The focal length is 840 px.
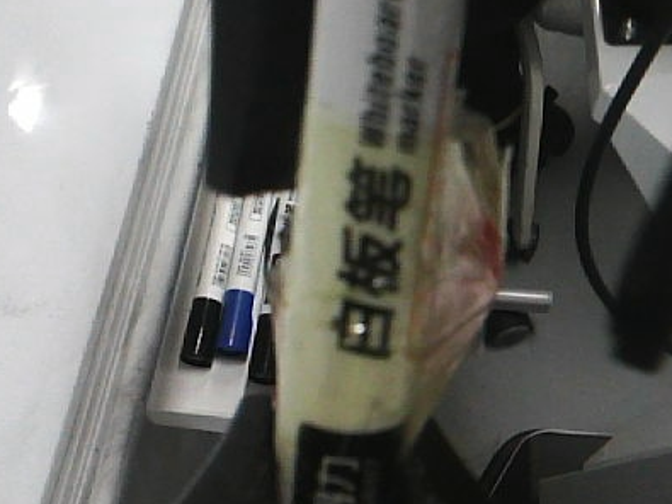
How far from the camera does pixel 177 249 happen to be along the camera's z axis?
0.840ft

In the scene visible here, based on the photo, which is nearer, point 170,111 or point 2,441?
point 2,441

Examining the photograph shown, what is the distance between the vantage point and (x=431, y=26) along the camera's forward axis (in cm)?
8.1

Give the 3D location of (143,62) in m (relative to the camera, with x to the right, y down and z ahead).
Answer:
(-0.063, -0.062, 0.273)

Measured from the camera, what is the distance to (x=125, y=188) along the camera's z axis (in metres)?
0.26

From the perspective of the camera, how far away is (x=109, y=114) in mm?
259

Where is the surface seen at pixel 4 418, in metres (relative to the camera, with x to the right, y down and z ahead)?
(-0.083, 0.041, 0.213)

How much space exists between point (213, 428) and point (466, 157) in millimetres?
319

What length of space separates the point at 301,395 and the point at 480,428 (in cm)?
103.0

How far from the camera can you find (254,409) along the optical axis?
0.347 ft

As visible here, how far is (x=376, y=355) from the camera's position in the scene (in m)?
0.09

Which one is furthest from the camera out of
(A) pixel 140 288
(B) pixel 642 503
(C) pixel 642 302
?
(B) pixel 642 503

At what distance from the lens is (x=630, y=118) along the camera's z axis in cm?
42.6

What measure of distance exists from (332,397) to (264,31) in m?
0.04

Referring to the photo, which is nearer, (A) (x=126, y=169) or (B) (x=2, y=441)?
(B) (x=2, y=441)

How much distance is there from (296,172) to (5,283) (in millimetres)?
150

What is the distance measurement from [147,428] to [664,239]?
0.15 m

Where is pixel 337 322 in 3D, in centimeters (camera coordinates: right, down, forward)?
(0.0, 0.7, 8.8)

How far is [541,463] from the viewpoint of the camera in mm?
889

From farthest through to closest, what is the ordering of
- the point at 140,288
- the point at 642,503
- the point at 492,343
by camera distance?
the point at 492,343
the point at 642,503
the point at 140,288

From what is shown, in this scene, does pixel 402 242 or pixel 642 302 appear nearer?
pixel 402 242

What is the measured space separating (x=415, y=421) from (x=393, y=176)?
0.03 m

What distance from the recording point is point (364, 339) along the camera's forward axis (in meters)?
0.09
